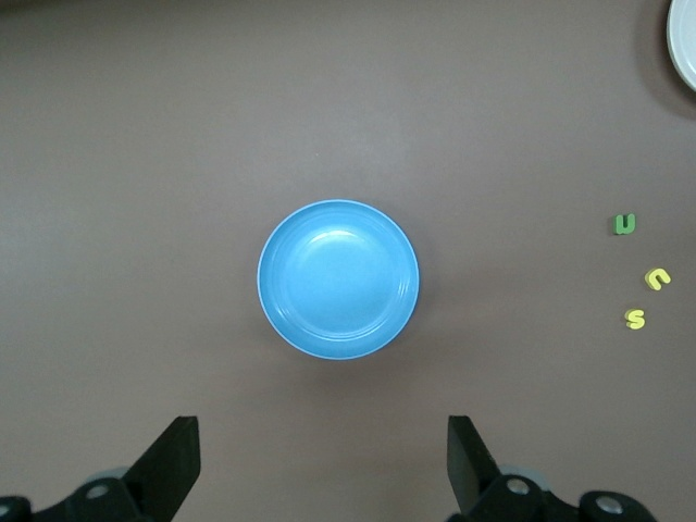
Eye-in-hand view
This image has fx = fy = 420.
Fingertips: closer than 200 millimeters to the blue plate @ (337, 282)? No.
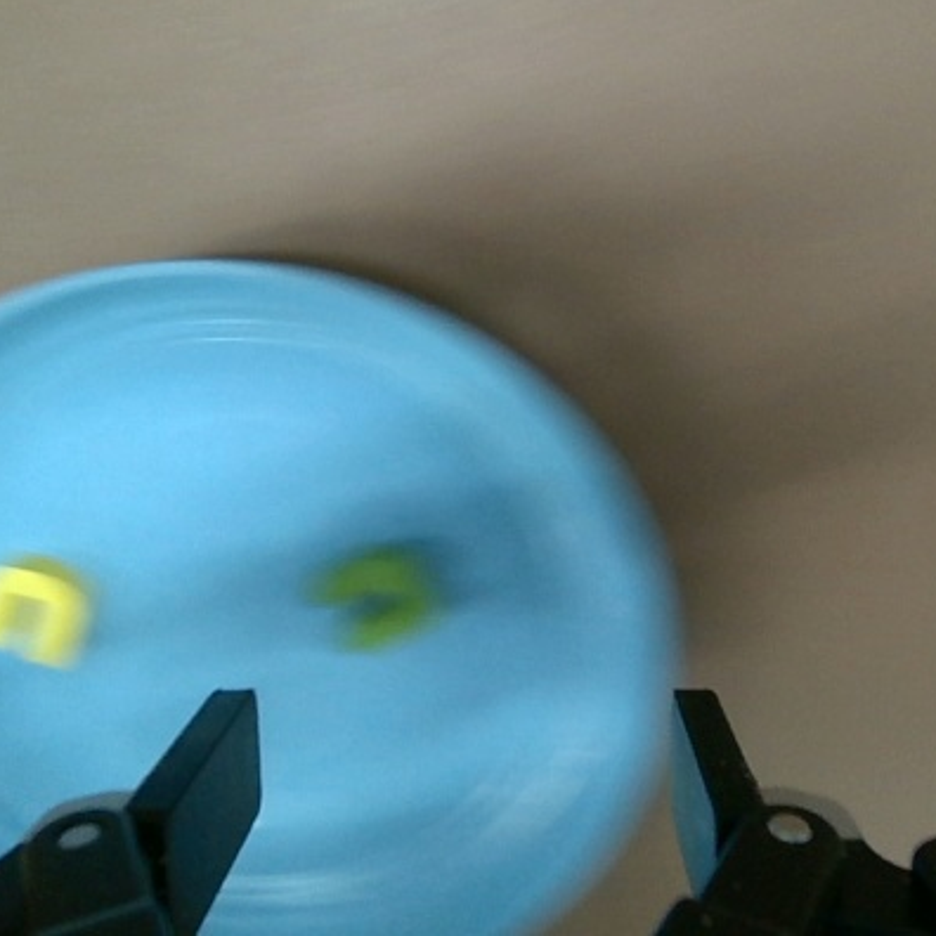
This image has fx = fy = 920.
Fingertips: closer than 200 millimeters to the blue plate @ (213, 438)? Yes.
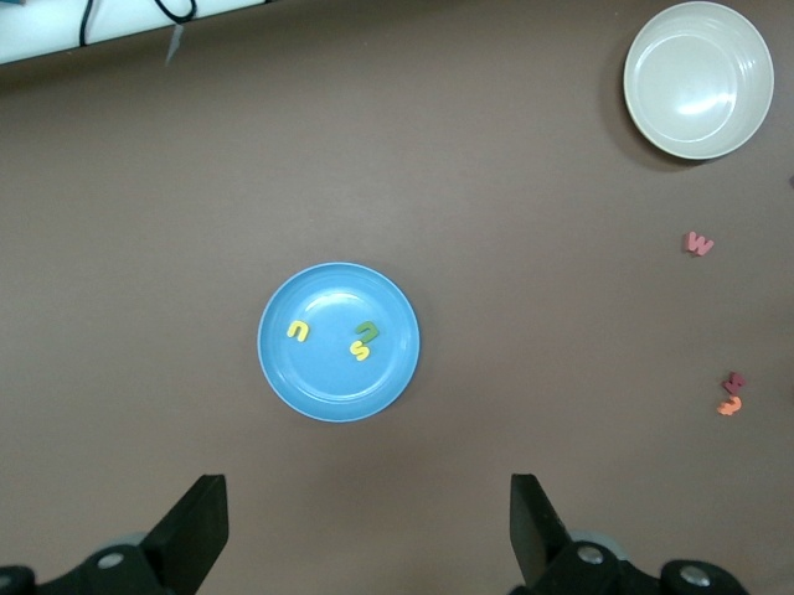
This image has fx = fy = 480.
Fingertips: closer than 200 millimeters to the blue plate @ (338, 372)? No.
